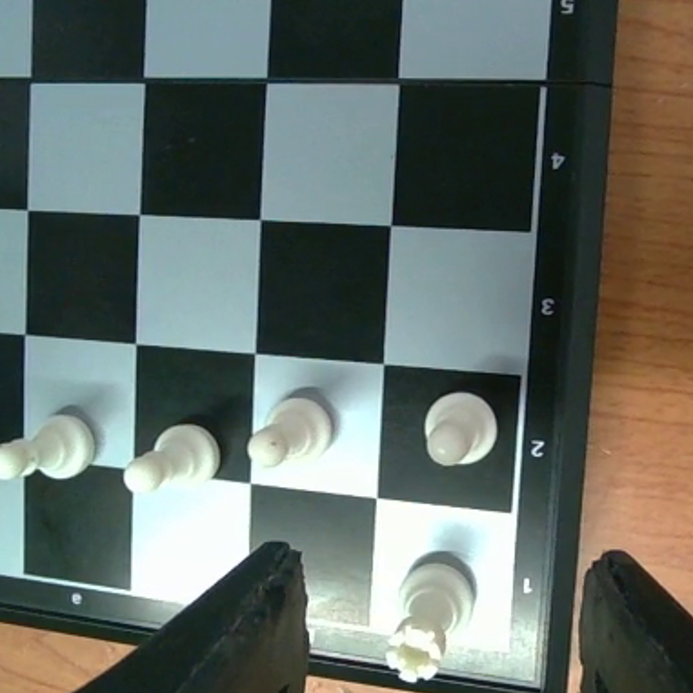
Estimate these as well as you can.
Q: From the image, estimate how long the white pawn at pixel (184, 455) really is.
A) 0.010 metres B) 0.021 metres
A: B
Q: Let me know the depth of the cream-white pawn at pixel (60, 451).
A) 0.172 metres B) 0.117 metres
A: A
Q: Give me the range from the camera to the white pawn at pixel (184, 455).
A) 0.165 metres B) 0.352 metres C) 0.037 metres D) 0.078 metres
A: A
